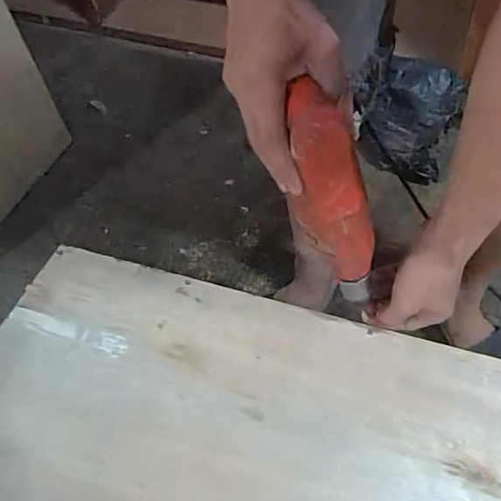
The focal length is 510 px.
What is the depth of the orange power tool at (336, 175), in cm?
42.3
